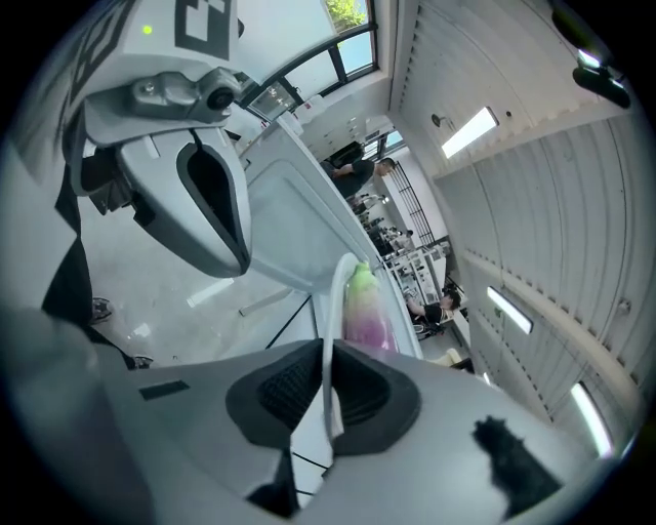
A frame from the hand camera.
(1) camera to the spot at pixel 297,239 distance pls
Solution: About 0.28 metres
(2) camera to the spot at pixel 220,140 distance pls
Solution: About 0.09 metres
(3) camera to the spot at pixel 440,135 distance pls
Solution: About 1.86 metres
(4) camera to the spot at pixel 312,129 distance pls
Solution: About 1.91 metres
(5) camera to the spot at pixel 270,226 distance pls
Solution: About 0.25 metres
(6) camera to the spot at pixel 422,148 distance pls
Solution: About 2.47 metres
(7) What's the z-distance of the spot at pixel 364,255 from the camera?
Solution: About 0.34 metres
